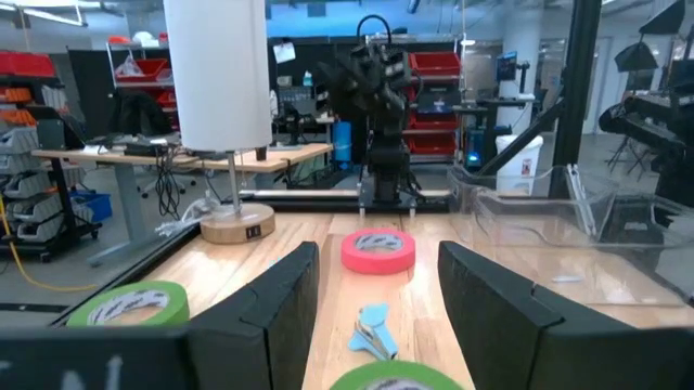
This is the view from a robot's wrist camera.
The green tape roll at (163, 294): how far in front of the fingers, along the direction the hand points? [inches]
Still 10.6 in.
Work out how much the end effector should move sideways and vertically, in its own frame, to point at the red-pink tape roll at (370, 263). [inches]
It's 0.7 in to the right and 8.2 in down.
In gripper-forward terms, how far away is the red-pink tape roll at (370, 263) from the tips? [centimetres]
Approximately 35.1 cm.
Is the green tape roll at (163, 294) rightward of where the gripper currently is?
No
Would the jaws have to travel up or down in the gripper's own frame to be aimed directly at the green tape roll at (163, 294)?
To aim directly at the green tape roll at (163, 294), the end effector must shift, in its own frame, down.
